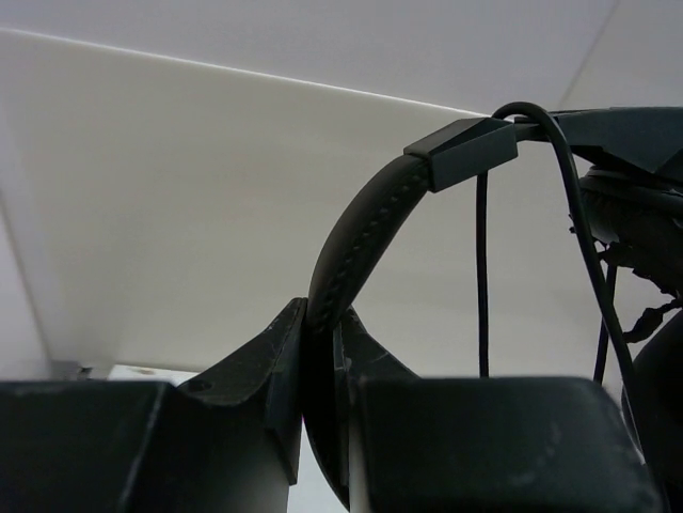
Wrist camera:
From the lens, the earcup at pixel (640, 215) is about 12.2 cm away.
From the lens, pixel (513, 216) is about 59.6 cm away.
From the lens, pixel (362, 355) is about 9.1 cm away.
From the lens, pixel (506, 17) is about 44.3 cm away.
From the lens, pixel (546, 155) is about 54.3 cm away.
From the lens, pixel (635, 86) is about 49.9 cm away.
